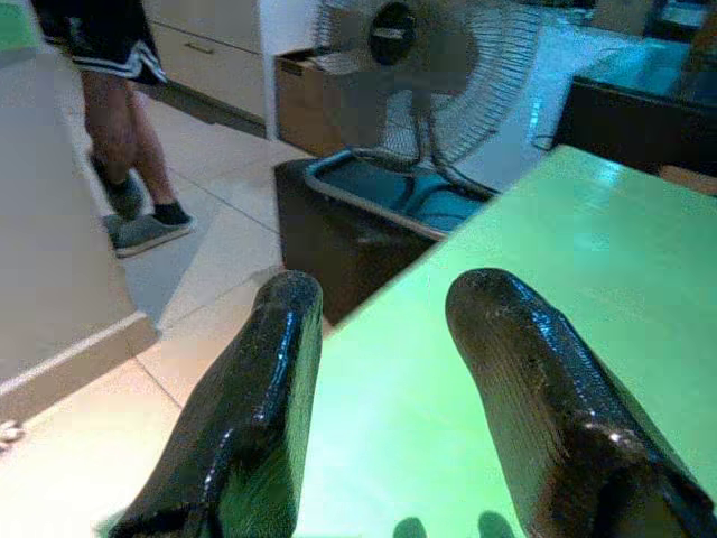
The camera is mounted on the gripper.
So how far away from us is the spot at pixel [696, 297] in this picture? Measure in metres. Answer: around 0.347 m
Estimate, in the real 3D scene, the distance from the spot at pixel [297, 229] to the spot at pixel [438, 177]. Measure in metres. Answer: around 0.322 m
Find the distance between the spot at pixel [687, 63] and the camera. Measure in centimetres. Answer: around 87.1 cm
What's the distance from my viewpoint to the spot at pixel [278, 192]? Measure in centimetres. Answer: around 101.4 cm
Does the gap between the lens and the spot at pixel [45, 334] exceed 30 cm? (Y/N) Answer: Y
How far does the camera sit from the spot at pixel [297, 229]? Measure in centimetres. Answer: around 99.8 cm
